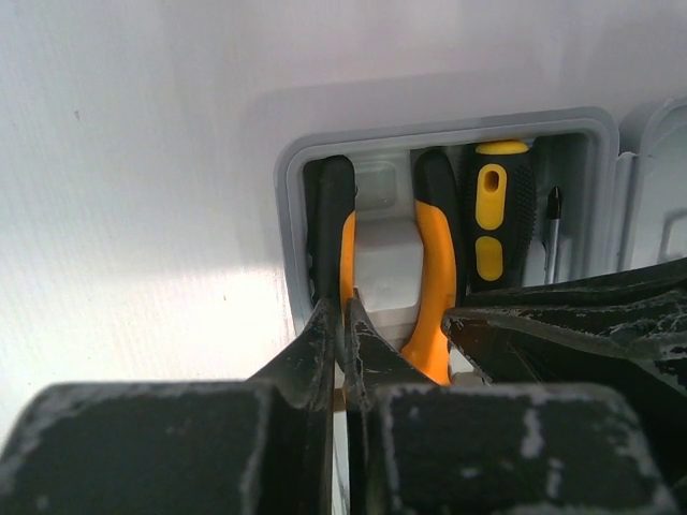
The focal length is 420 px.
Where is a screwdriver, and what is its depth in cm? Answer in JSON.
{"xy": [497, 188], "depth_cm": 14.4}
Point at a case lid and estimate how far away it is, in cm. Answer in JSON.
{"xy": [655, 129], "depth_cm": 15.5}
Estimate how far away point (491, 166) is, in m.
0.140
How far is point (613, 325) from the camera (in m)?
0.099
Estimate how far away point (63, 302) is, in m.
0.167
